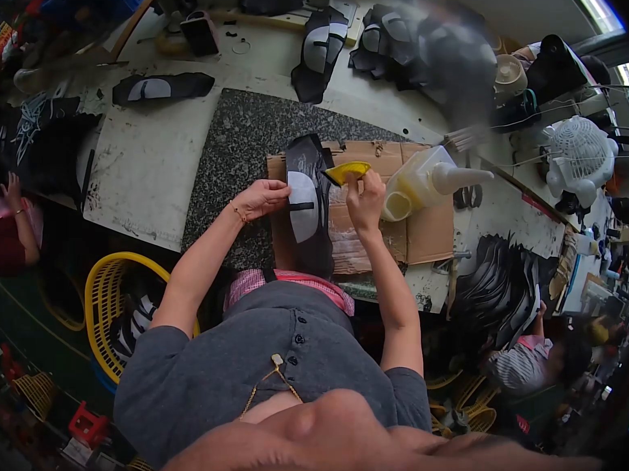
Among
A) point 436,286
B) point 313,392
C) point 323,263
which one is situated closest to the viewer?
point 313,392

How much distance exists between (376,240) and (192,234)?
40.6 cm

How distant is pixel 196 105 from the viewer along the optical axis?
1.584 feet

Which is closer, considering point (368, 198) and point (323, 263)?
point (368, 198)

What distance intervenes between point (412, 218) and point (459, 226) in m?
0.17

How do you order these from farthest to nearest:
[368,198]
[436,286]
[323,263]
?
1. [436,286]
2. [323,263]
3. [368,198]

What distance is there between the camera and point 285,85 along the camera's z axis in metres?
0.52

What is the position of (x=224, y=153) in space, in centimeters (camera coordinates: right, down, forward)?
(-20.1, -18.7, 51.6)

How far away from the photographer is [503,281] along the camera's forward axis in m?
0.55

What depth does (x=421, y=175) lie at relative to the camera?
1.571 ft

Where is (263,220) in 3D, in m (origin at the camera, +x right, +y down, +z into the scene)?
(-0.114, -0.033, 0.558)

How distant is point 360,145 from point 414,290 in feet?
1.35

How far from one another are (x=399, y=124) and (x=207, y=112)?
47.7 centimetres

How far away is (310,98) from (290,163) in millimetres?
173

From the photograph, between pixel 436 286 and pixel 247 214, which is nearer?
pixel 247 214

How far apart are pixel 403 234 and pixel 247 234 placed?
0.38 meters

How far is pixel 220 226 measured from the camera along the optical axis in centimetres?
41.3

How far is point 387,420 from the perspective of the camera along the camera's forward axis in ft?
0.66

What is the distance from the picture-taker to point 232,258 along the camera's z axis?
55.8 centimetres

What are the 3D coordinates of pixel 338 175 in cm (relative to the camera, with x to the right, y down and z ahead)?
(4.9, -11.9, 48.3)

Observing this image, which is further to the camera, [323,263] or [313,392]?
[323,263]

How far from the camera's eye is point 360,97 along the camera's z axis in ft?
1.82

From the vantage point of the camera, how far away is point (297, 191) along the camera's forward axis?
489mm
